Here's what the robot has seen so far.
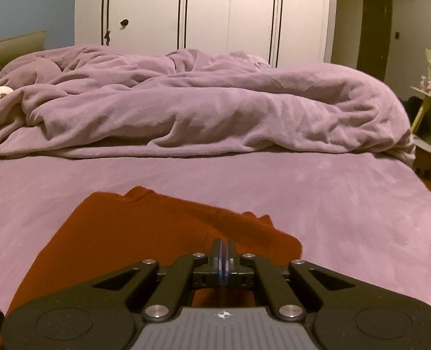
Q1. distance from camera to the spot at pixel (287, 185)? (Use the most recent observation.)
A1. about 12.8 in

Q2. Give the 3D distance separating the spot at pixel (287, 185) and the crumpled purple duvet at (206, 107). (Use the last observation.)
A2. about 8.2 in

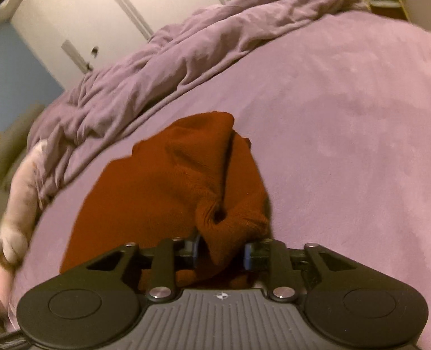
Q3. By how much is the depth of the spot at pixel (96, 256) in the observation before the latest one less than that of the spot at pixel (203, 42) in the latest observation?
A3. 11.2 in

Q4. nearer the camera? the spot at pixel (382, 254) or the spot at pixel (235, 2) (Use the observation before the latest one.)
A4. the spot at pixel (382, 254)

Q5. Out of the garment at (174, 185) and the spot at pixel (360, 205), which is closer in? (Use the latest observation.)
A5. the spot at pixel (360, 205)

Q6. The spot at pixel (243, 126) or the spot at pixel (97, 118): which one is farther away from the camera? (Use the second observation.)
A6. the spot at pixel (97, 118)

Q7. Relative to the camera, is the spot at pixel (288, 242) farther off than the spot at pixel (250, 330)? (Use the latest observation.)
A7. yes

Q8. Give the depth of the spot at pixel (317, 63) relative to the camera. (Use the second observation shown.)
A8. about 10.1 in

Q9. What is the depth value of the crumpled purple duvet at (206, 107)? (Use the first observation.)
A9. about 16.4 in

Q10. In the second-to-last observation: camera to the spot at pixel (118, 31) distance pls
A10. about 68.0 in

